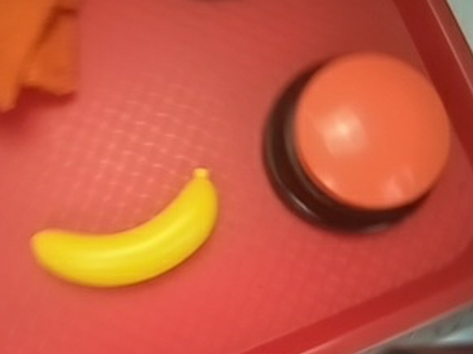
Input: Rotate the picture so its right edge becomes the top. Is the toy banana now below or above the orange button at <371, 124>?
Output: below
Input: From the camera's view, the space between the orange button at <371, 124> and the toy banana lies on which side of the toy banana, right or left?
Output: right
